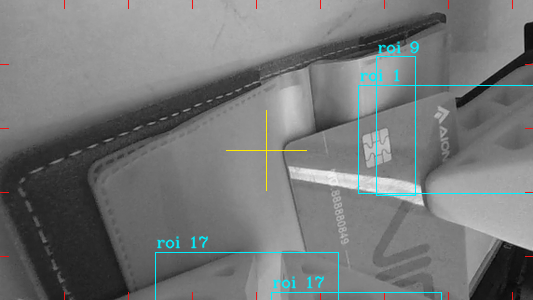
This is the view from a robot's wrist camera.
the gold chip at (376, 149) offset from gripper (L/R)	right: 3 cm
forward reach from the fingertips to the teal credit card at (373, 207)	2 cm
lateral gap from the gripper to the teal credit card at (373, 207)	right: 3 cm
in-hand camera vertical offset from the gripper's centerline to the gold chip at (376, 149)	up: 2 cm
